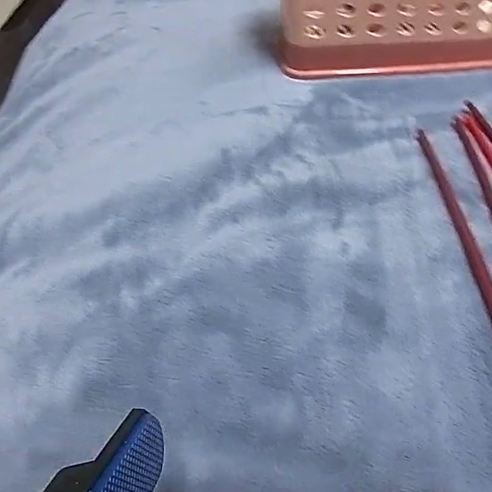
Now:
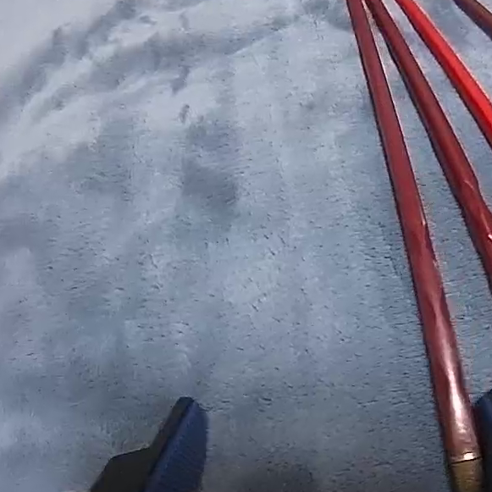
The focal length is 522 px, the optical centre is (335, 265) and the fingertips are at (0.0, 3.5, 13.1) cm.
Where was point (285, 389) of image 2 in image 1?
[419, 451]
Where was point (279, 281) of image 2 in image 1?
[416, 382]
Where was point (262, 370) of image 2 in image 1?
[404, 437]
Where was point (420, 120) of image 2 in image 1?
out of view
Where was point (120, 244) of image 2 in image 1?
[301, 341]
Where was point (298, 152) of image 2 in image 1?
[427, 292]
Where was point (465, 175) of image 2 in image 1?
out of view
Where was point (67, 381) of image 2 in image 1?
[259, 433]
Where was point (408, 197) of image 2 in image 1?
out of view
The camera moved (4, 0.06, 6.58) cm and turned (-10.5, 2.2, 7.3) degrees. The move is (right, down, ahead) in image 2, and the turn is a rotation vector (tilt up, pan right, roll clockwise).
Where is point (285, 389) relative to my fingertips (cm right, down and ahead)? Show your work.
In image 1: (419, 451)
Lens distortion: large, but it has little effect on this depth
Without the rotation = (419, 451) rotated by (10.5, -2.2, -7.3) degrees = (411, 338)
Disparity in x = 411 - 285 = 126 px
Pixels from centre = 411 - 335 = 76 px
Depth = (focal length · move right - pixels from centre · move ahead) / disparity = (522 · 4 - 76 · 6.58) / 126 = (2088 - 500.08) / 126 = 1587.92 / 126 = 12.6 cm
Right of the camera = (x - centre x) · depth / focal length = (285 - 335) · 12.6 / 522 = -1.2 cm
Down from the camera = (y - centre y) · depth / focal length = (389 - 265) · 12.6 / 522 = 3.0 cm
Offset = (right, down, depth) - fingertips = (-1.2, 3.0, 12.6) - (0.0, 3.5, 13.1) = (-1.2, -0.5, -0.5) cm
Is that point where the fingertips would close? yes
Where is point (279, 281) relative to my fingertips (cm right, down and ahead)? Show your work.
In image 1: (416, 382)
Lens distortion: small
Without the rotation = (416, 382) rotated by (10.5, -2.2, -7.3) degrees = (402, 275)
Disparity in x = 402 - 279 = 123 px
Pixels from centre = 402 - 335 = 67 px
Depth = (focal length · move right - pixels from centre · move ahead) / disparity = (522 · 4 - 67 · 6.58) / 123 = (2088 - 440.86) / 123 = 1647.14 / 123 = 13.4 cm
Right of the camera = (x - centre x) · depth / focal length = (279 - 335) · 13.4 / 522 = -1.4 cm
Down from the camera = (y - centre y) · depth / focal length = (281 - 265) · 13.4 / 522 = 0.4 cm
Offset = (right, down, depth) - fingertips = (-1.4, 0.4, 13.4) - (0.0, 3.5, 13.1) = (-1.4, -3.1, 0.3) cm
Is that point where the fingertips would close? no
